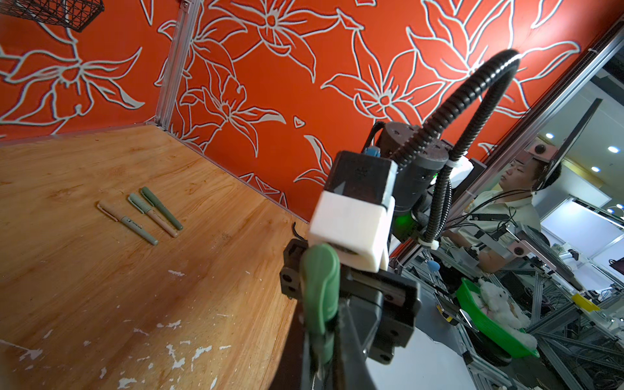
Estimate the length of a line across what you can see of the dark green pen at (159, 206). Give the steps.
True span ≈ 13.4 cm
Opposite edges: (141, 188), (182, 229)
Span in the image = √((182 - 141)² + (229 - 188)²) = 58 px
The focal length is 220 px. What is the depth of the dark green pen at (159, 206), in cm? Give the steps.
Depth = focal length · true span / span in the image = 220 · 13.4 / 58 = 50.8 cm
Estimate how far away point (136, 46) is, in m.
0.587
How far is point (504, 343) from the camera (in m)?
1.030
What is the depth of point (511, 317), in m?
1.068
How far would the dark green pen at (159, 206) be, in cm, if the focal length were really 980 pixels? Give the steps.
Depth = focal length · true span / span in the image = 980 · 13.4 / 58 = 226.4 cm
